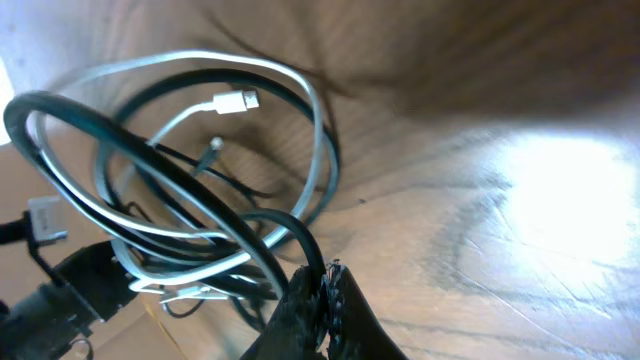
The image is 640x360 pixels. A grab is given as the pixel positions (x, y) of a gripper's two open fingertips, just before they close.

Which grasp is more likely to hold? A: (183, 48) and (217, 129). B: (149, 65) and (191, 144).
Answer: A

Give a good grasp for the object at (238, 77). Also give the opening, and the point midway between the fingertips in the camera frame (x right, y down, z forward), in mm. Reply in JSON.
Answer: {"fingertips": [[178, 25], [231, 149]], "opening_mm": 76, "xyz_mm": [-67, -52, 195]}

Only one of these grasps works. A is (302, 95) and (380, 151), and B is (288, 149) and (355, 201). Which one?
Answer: B

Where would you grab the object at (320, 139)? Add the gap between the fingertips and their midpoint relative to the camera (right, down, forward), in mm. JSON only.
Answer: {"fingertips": [[289, 141], [358, 192]], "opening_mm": 44, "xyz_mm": [3, -6, 157]}

